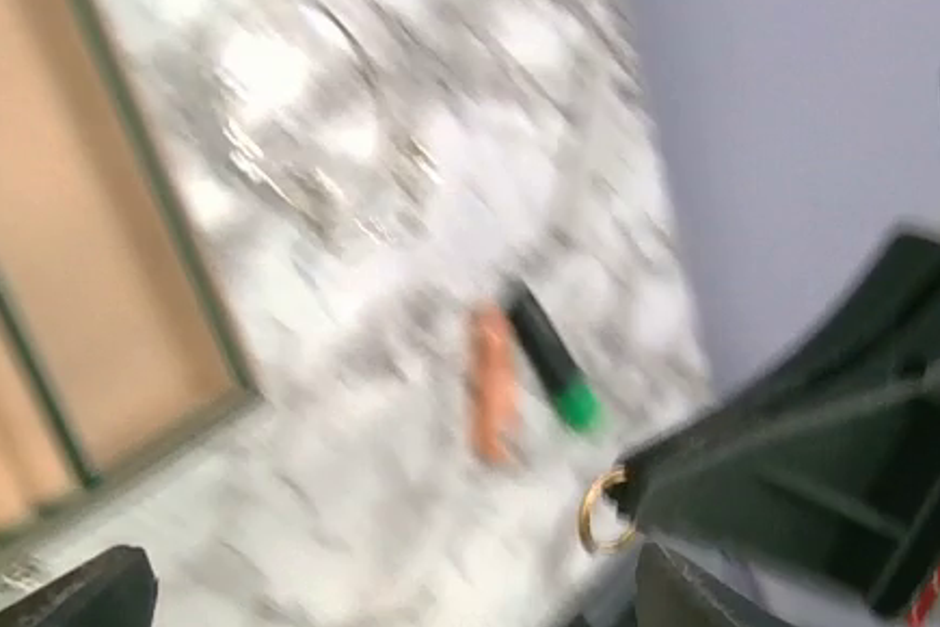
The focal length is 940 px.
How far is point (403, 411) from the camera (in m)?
0.464
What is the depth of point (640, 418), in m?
0.651
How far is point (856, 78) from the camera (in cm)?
65.4
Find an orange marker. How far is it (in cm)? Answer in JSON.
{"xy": [493, 377], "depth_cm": 51.6}
